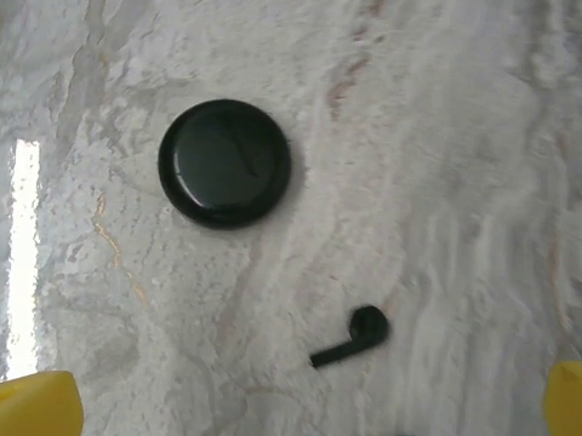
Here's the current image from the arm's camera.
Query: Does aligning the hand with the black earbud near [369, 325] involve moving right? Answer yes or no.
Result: Yes.
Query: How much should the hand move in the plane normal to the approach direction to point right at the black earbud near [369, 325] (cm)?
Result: 2.2 cm right, 4.3 cm down.
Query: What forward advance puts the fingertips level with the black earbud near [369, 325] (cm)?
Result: About 7.2 cm.
